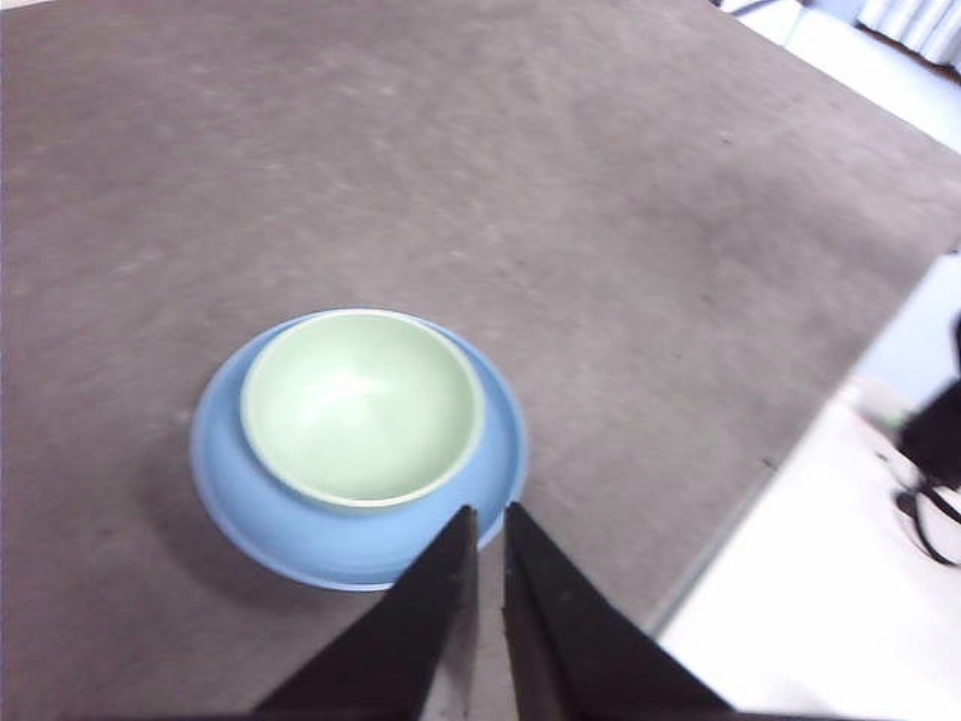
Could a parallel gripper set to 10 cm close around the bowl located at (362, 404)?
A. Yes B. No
B
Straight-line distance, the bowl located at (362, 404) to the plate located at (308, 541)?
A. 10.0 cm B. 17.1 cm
A
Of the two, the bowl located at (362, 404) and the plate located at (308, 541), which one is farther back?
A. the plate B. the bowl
B
